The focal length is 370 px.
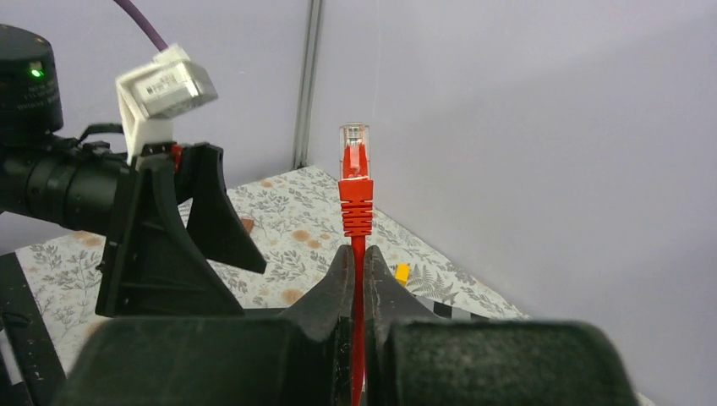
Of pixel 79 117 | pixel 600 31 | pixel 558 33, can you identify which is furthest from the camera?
pixel 79 117

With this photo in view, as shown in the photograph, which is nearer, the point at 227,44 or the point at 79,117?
the point at 79,117

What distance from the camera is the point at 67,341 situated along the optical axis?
1.752ft

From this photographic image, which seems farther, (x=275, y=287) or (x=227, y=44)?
(x=227, y=44)

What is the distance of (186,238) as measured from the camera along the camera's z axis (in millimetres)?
225

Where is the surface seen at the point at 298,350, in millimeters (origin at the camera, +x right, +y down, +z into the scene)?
(-6, 14, 37)

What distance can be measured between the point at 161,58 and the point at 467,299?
27.73 inches

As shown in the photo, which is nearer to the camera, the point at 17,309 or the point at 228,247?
the point at 228,247

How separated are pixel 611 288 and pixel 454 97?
45.8cm

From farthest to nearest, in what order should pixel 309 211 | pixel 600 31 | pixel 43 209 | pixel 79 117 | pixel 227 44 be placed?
pixel 309 211
pixel 227 44
pixel 79 117
pixel 600 31
pixel 43 209

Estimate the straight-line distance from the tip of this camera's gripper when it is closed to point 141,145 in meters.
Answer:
0.172

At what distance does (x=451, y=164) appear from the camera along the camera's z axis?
31.11 inches

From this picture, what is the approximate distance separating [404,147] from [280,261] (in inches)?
15.11

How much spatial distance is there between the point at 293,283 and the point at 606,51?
0.655 meters

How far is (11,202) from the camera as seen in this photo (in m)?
0.235

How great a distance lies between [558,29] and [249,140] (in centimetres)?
72.9

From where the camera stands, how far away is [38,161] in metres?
0.233

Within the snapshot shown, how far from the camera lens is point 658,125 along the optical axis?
0.534 m

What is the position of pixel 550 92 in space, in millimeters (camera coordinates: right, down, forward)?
(319, -195, 617)

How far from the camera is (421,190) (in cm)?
86.8

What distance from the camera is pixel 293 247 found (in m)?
0.797

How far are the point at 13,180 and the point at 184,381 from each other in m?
0.288

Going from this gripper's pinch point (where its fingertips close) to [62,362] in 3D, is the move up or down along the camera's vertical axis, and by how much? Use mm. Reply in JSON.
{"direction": "down", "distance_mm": 199}

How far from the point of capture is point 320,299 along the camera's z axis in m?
0.089

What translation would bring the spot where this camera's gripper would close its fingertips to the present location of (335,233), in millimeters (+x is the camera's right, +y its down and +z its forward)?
(-62, 42, 716)

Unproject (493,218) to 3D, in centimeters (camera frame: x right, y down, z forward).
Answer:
(27.4, 2.4, 76.3)

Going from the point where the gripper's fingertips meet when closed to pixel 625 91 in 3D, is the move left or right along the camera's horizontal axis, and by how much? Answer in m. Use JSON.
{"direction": "right", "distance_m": 0.399}
